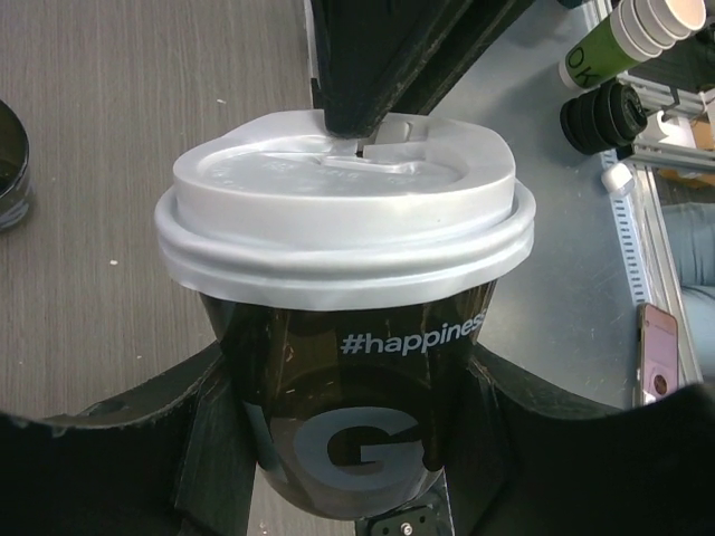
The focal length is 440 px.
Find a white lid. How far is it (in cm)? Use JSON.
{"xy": [276, 218], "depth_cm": 7.3}
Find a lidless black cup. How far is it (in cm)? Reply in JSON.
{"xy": [16, 189], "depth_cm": 27.0}
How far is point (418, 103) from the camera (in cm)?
13.1
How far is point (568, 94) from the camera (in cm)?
66.6
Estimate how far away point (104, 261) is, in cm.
35.5
